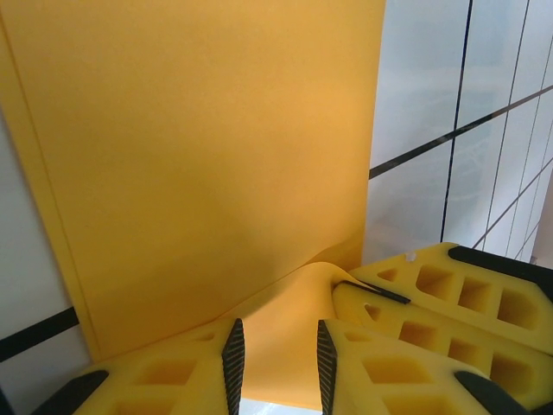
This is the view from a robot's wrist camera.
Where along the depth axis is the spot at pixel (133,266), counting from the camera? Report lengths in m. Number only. 0.070
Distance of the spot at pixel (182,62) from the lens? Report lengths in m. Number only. 0.067
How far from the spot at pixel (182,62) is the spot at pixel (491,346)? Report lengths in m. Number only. 0.110
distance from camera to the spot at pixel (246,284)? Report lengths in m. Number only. 0.094
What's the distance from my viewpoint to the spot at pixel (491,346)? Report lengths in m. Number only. 0.098
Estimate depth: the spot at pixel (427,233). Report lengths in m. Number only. 0.183
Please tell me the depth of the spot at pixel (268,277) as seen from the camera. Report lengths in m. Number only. 0.100
